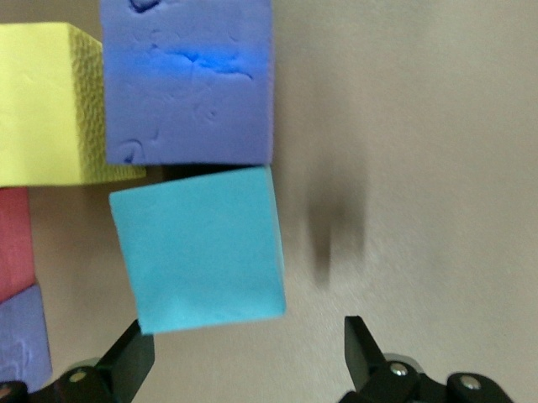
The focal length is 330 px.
Along the gripper's pointing direction, the pink block at x=18, y=276 lies ahead of the fingertips by 20 millimetres.
To line up on the pink block at x=18, y=276, the camera view shows the gripper should go up.
Measured against the claw, the yellow block at x=51, y=62 lies left.
From the wrist cam's viewpoint, getting the tool on the yellow block at x=51, y=62 means going up.
Relative to the jaws and in their own frame, the purple cube at x=189, y=63 is 19 millimetres left, 115 millimetres up and 34 millimetres back.
